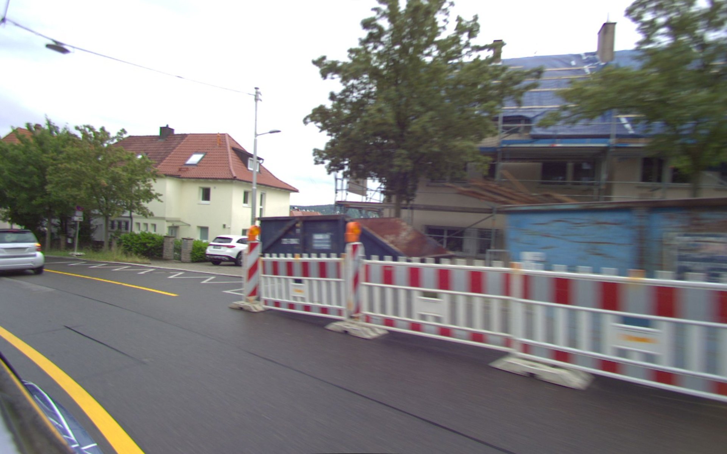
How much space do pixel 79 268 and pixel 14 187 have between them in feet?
37.9

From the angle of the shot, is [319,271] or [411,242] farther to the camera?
[411,242]

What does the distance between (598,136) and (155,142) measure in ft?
106

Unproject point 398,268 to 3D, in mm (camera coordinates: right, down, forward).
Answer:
(521, 536, 4908)

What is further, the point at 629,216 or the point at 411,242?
the point at 411,242

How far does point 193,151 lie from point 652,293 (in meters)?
31.6

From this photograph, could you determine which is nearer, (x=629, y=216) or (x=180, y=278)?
(x=629, y=216)

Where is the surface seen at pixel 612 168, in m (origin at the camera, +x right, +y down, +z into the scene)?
(8.85, -1.93, 13.14)

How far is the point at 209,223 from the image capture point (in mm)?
26424

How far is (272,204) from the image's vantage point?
30.6 metres

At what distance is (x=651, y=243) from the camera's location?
11.4ft

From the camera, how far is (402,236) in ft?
26.9

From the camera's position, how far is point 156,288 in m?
9.93

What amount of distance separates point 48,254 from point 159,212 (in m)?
14.5

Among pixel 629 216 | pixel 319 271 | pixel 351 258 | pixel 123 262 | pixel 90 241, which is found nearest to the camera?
pixel 629 216

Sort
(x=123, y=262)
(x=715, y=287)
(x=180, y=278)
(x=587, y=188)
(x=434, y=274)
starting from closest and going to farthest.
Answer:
(x=715, y=287)
(x=434, y=274)
(x=180, y=278)
(x=587, y=188)
(x=123, y=262)

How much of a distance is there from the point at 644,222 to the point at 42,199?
29.9 meters

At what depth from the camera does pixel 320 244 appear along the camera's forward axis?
6.55 metres

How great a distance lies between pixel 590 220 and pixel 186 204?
24.7 metres

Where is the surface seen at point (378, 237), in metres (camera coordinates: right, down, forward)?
(0.34, 0.19, 6.24)

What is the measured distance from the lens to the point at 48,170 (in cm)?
2192

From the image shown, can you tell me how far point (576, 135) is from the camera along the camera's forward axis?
40.1ft

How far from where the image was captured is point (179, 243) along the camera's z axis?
23.3m
